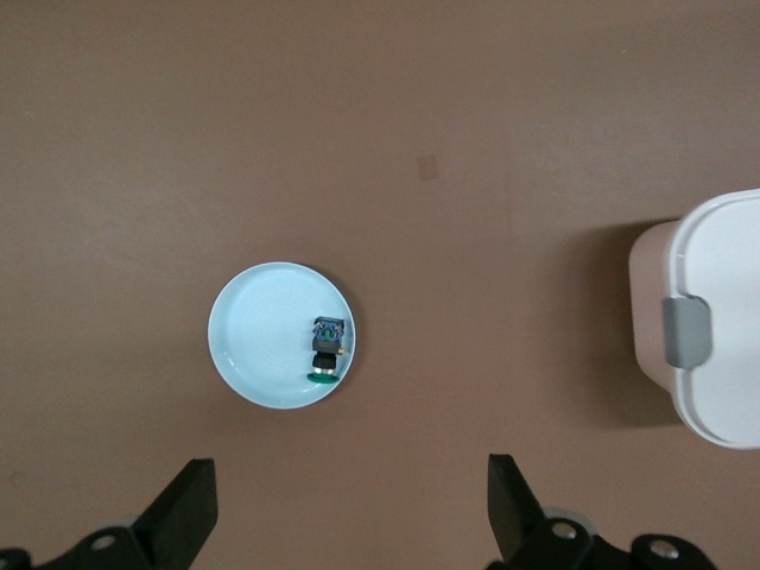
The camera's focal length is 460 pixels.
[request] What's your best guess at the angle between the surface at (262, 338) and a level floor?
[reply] 1°
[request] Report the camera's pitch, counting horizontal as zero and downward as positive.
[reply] 84°
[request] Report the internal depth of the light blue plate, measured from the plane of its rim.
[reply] 0.017 metres
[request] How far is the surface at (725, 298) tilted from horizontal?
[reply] 2°
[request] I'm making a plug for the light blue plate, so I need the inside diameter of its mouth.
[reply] 0.174 metres
